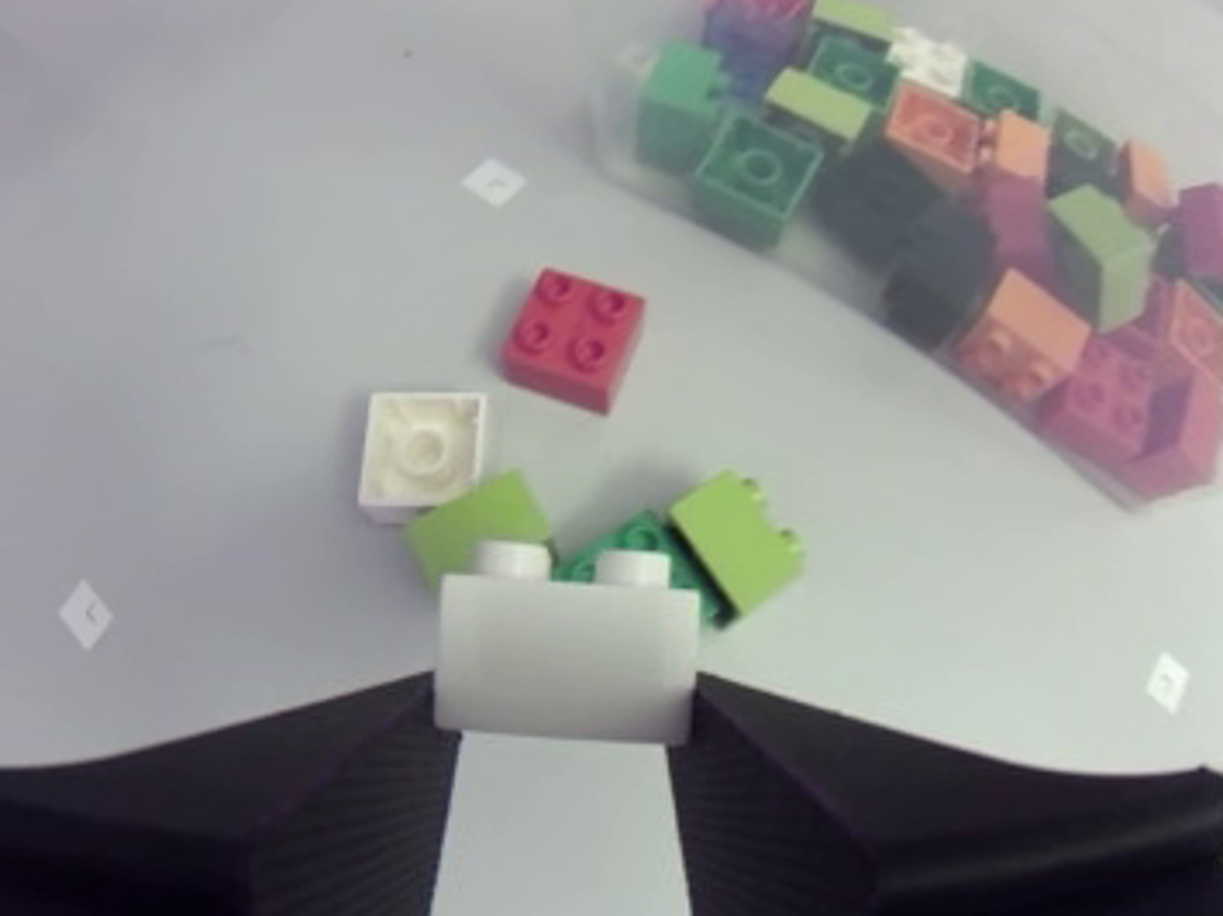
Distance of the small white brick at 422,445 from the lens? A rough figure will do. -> 206 mm
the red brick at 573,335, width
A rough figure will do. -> 33 mm
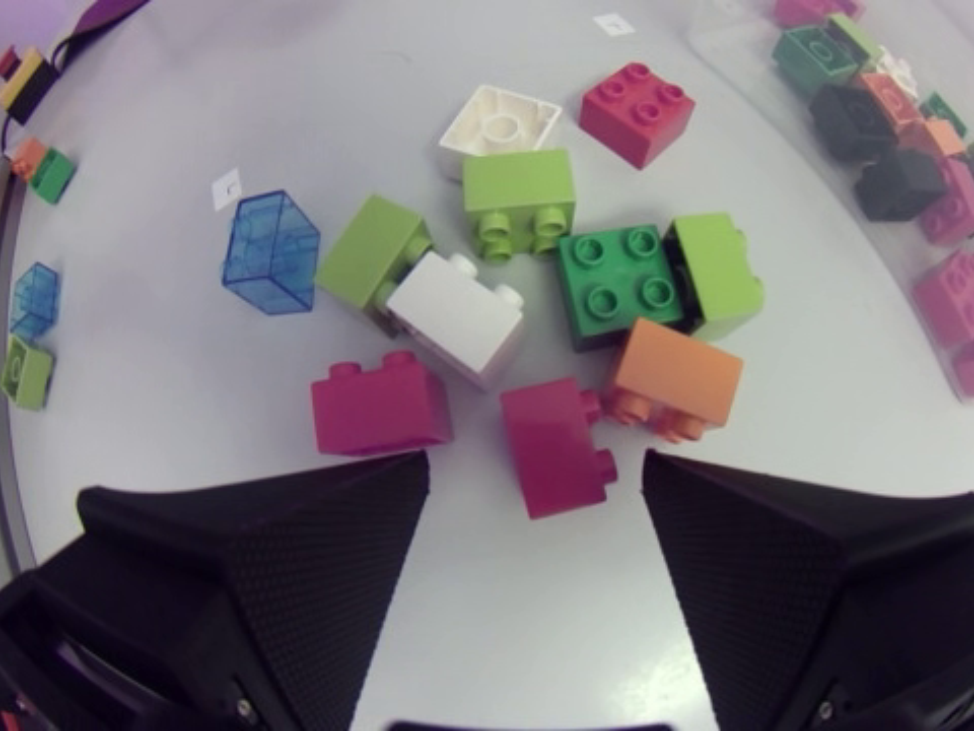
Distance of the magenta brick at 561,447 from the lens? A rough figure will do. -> 108 mm
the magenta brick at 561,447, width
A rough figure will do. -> 20 mm
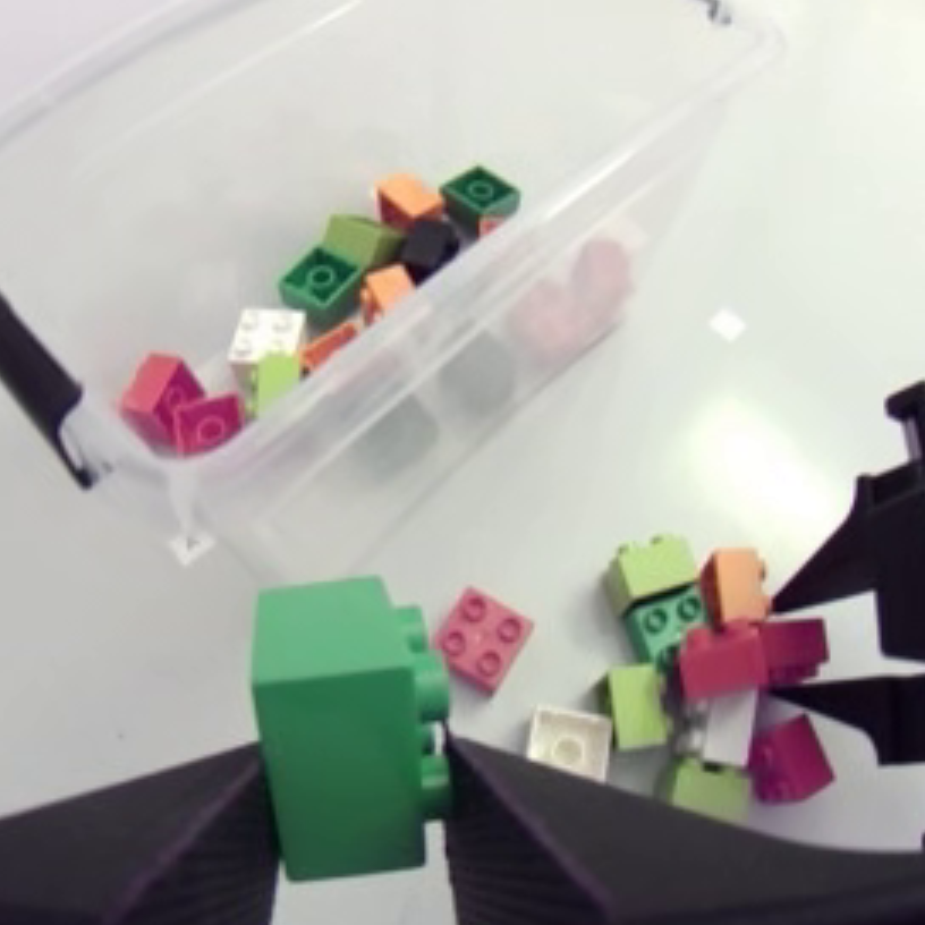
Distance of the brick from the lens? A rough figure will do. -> 96 mm
